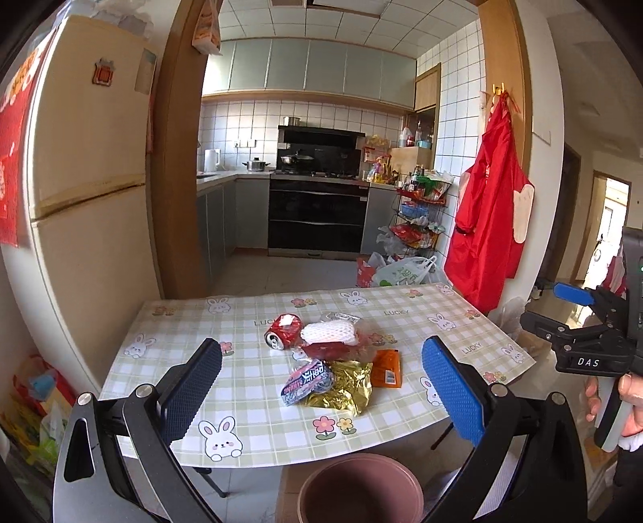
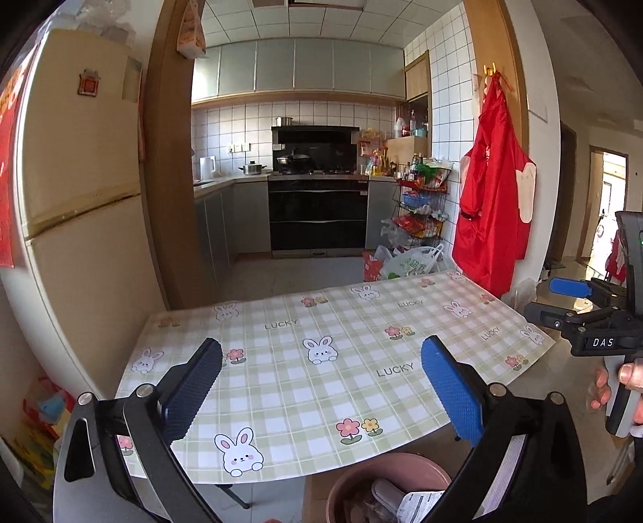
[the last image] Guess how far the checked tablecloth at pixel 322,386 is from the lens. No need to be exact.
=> around 0.47m
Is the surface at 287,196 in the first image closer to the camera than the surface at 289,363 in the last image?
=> no
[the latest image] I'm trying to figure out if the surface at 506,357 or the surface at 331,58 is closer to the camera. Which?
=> the surface at 506,357
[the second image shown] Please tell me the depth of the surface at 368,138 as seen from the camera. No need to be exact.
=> around 2.41m
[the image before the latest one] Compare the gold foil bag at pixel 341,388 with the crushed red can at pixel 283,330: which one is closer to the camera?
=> the gold foil bag
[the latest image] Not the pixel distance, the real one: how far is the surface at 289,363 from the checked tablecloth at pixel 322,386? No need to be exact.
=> around 0.10m
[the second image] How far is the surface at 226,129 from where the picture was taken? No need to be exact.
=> around 2.30m
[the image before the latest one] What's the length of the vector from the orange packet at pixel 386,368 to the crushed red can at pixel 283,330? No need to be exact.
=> around 0.27m
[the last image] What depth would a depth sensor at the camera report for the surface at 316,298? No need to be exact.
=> around 0.80m
